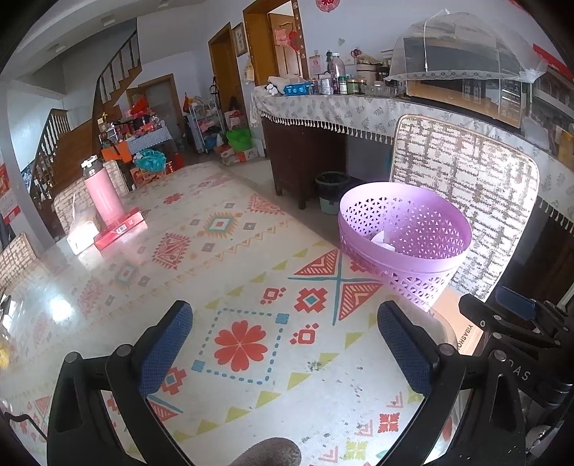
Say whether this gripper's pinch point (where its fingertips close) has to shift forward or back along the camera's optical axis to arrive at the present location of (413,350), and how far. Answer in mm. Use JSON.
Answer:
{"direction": "back", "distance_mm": 65}

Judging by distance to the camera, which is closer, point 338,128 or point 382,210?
point 382,210

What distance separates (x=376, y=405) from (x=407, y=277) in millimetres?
149

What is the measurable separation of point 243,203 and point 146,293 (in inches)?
9.19

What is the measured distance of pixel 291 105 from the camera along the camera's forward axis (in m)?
1.212

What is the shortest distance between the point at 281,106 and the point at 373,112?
726 mm

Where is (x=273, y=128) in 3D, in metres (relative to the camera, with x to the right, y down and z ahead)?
(-0.092, -0.832, 1.526)

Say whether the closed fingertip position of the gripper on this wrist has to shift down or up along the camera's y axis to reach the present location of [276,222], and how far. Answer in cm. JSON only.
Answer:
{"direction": "up", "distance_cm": 6.0}

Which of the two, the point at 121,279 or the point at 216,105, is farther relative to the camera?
the point at 216,105

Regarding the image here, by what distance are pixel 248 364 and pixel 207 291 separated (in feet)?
0.355

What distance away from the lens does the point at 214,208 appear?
0.407 m

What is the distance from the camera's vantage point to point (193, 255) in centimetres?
30.7

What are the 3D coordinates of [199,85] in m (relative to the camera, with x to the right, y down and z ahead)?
(-1.895, -3.367, 3.702)

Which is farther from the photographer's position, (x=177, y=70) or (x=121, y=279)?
(x=177, y=70)

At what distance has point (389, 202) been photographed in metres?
0.383

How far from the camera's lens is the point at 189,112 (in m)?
3.355

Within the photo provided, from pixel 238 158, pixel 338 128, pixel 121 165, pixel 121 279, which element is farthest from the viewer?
pixel 238 158

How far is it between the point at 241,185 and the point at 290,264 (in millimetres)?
271

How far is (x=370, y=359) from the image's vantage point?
162 mm

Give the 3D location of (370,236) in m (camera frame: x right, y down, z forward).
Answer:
(0.168, -0.005, 0.419)

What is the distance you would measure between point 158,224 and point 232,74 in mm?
3498

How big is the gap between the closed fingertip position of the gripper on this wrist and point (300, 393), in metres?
0.096

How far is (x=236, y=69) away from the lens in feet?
8.057

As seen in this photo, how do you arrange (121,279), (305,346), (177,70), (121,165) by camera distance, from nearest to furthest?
(305,346) < (121,279) < (121,165) < (177,70)

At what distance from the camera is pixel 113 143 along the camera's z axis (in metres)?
1.936

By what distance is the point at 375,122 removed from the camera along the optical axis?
0.822 metres

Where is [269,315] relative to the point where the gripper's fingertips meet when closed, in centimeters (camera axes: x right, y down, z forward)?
(-1.6, 4.4, 8.5)
